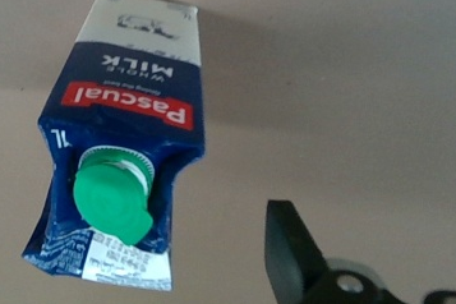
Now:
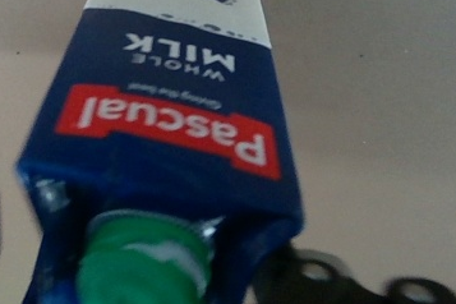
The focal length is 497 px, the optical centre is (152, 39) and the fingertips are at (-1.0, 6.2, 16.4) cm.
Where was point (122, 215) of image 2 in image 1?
[100, 148]
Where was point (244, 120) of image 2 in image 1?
[174, 101]
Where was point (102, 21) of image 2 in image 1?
[87, 48]
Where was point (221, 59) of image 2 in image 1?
[164, 70]
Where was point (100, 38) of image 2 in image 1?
[86, 58]
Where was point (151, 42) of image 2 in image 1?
[118, 60]
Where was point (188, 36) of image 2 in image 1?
[143, 57]
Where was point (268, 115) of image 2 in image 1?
[190, 99]
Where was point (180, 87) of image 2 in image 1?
[135, 83]
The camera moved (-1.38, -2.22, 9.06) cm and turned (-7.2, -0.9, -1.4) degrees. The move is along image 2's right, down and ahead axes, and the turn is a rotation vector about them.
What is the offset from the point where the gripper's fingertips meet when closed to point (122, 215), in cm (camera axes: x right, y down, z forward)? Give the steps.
In image 1: (100, 148)
Lens distortion: small
Corrected for the turn = (100, 148) rotated by (7.2, 0.9, 1.4) degrees = (107, 83)
Disparity in y = 83 − 215 = -132 px
Pixels from centre = 83 − 39 = 44 px
Depth = (focal length × move down − pixels from centre × move ahead) / disparity = (497 × (-2.22) − 44 × 9.06) / (-132) = (-1103.34 − 398.64) / (-132) = -1501.98 / (-132) = 11.4 cm
Right of the camera = (x − centre x) × depth / focal length = (122 − 152) × 11.4 / 497 = -0.7 cm
Down from the camera = (y − centre y) × depth / focal length = (215 − 39) × 11.4 / 497 = 4.0 cm
From the fingertips = (right, down, depth) − fingertips = (-0.7, 4.0, 11.4) − (-1.0, 6.2, 16.4) = (0.3, -2.2, -5.0) cm
Between the fingers? no
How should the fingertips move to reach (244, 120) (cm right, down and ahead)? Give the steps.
In image 1: (174, 101)
Lens distortion: small
Corrected for the turn = (174, 101) rotated by (7.2, 0.9, 1.4) degrees = (181, 39)
Disparity in y = 39 − 120 = -81 px
Pixels from centre = 39 − 39 = 0 px
Depth = (focal length × move down − pixels from centre × move ahead) / disparity = (497 × (-2.22) − 0 × 9.06) / (-81) = (-1103.34 − 0) / (-81) = -1103.34 / (-81) = 13.6 cm
Right of the camera = (x − centre x) × depth / focal length = (244 − 152) × 13.6 / 497 = 2.5 cm
Down from the camera = (y − centre y) × depth / focal length = (120 − 39) × 13.6 / 497 = 2.2 cm
From the fingertips = (right, down, depth) − fingertips = (2.5, 2.2, 13.6) − (-1.0, 6.2, 16.4) = (3.5, -4.0, -2.8) cm
Between the fingers? no
